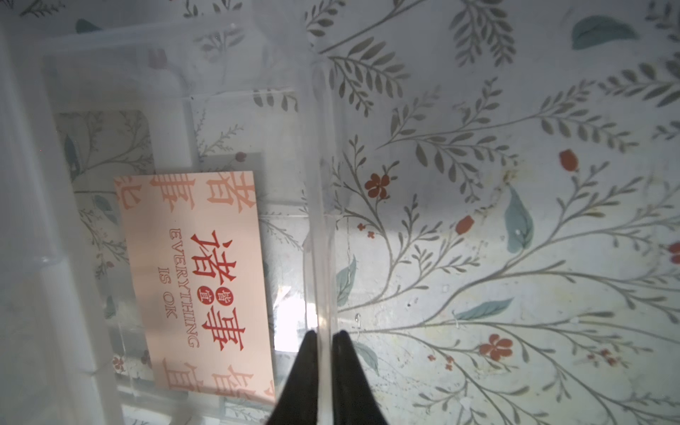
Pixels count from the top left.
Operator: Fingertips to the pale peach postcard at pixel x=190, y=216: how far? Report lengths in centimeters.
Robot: 11.3cm.
